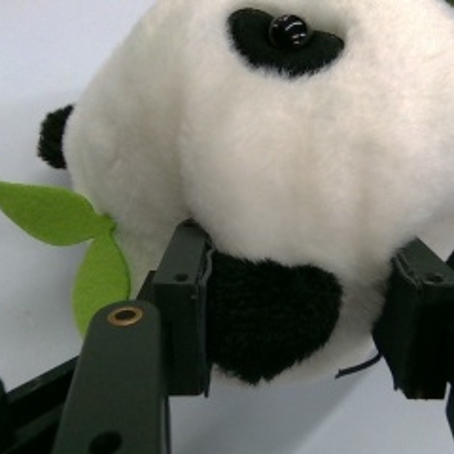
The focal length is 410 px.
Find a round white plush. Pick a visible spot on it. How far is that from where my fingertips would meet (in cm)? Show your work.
Where the fingertips would meet: at (288, 254), depth ≈ 11.4 cm
Round white plush: at (316, 165), depth ≈ 9.2 cm
Ahead = object depth − fingertip depth = 9.2 − 11.4 = -2.2 cm
Right of the fingertips ≈ 0.5 cm
Down from the fingertips ≈ -2.1 cm
Distance = √(ahead² + right² + down²) = √((-2.2)² + 0.5² + (-2.1)²) = 3.1 cm
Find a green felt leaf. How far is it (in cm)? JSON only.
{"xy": [48, 210], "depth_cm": 12.2}
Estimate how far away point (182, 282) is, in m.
0.07
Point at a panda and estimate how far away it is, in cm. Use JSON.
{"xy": [337, 127], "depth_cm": 9.8}
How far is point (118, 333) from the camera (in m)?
0.07
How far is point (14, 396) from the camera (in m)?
0.06
